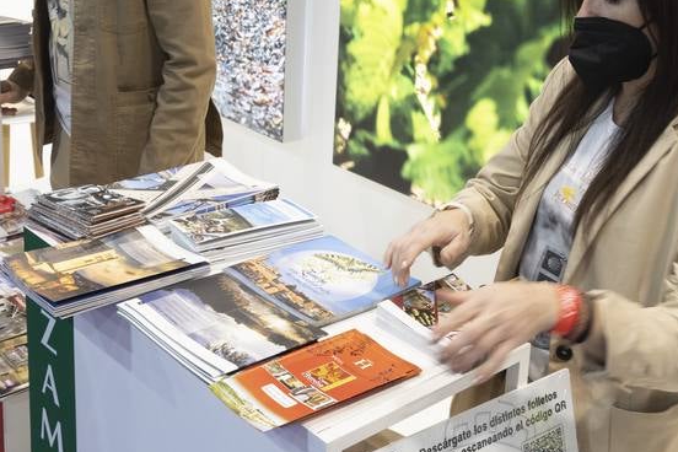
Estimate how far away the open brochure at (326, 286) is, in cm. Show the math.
Opposite edges: (227, 269), (405, 286)
Actual size ≈ 25.9 cm
Size in the image = √((405 - 227)² + (286 - 269)²) = 179 px
Focal length ≈ 1030 px
Distance = focal length · actual size / size in the image = 1030 · 25.9 / 179 = 149.0 cm
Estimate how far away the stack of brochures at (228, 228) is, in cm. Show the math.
Opposite edges: (172, 241), (312, 213)
Actual size ≈ 22.5 cm
Size in the image = √((312 - 172)² + (241 - 213)²) = 143 px
Distance = focal length · actual size / size in the image = 1030 · 22.5 / 143 = 162.1 cm
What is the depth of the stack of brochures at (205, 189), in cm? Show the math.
Opposite edges: (109, 187), (279, 191)
Actual size ≈ 29.6 cm
Size in the image = √((279 - 109)² + (191 - 187)²) = 170 px
Distance = focal length · actual size / size in the image = 1030 · 29.6 / 170 = 179.3 cm
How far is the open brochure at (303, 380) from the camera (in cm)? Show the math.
Opposite edges: (211, 388), (420, 371)
Actual size ≈ 24.9 cm
Size in the image = √((420 - 211)² + (388 - 371)²) = 210 px
Distance = focal length · actual size / size in the image = 1030 · 24.9 / 210 = 122.1 cm
